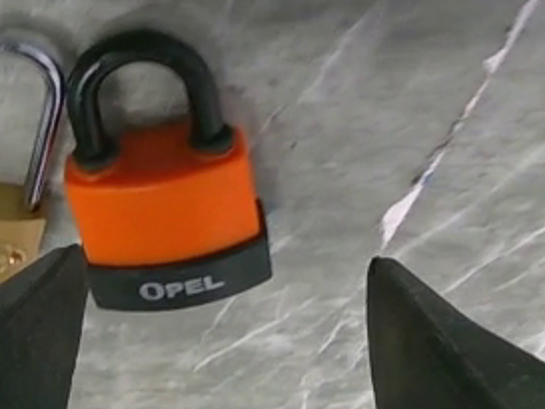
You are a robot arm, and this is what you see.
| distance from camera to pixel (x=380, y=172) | 209 mm |
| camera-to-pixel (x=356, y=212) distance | 220 mm |
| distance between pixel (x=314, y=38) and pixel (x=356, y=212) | 63 mm |
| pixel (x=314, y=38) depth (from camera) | 173 mm |
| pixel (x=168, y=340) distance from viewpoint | 252 mm |
